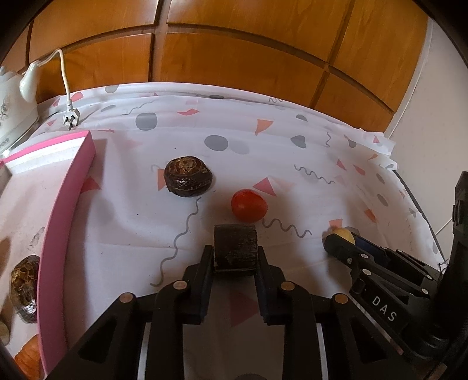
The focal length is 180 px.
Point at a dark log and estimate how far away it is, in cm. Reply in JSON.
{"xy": [235, 248], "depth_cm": 10.3}
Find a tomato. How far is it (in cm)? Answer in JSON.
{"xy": [249, 205], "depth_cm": 14.2}
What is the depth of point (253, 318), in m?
0.099
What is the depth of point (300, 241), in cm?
15.2
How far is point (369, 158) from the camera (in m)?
0.325
